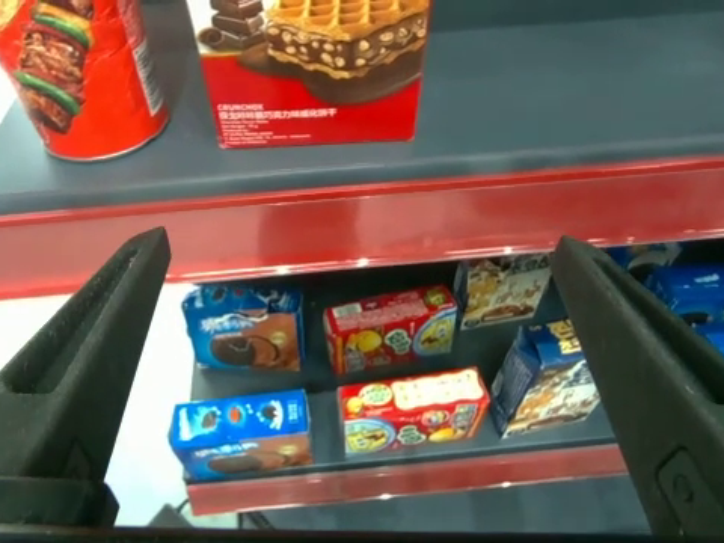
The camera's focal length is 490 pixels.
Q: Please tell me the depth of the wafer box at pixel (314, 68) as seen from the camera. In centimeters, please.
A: 21.0 centimeters
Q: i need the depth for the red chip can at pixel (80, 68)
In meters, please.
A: 0.200 meters
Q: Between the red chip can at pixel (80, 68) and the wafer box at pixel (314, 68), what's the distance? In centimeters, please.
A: 10.0 centimeters
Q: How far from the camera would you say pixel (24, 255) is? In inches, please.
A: 8.4 inches
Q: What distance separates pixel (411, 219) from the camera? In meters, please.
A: 0.234 meters
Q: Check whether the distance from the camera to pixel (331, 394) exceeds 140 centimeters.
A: No
